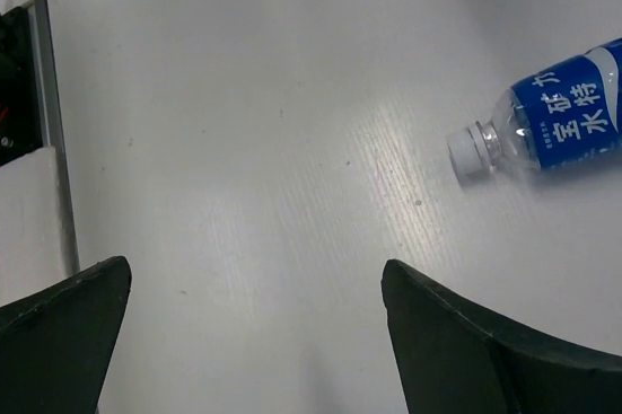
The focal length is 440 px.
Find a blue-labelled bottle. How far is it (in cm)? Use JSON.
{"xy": [552, 120], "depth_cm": 25.7}
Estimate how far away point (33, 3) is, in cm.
53.8
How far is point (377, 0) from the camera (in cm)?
37.5
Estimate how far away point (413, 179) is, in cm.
33.4
